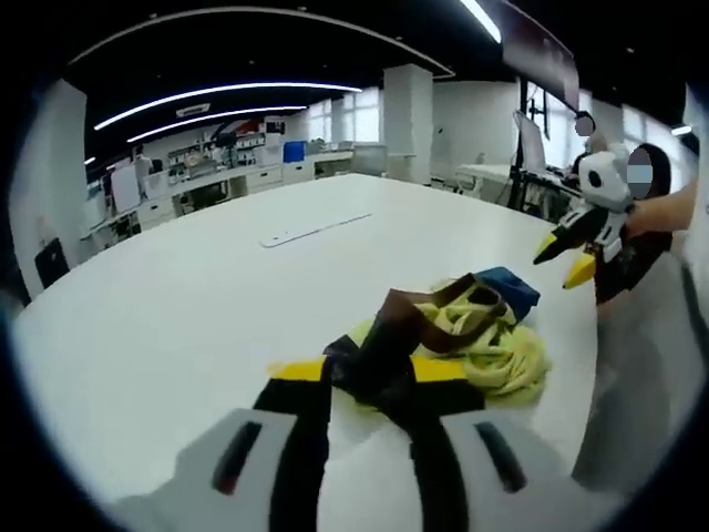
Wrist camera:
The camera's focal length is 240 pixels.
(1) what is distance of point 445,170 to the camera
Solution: 197.1in
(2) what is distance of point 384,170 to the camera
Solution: 105.8in
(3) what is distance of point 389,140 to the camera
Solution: 174.3in
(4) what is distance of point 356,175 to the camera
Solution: 47.2in
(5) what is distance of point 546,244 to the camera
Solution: 8.9in
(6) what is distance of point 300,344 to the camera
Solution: 9.4in
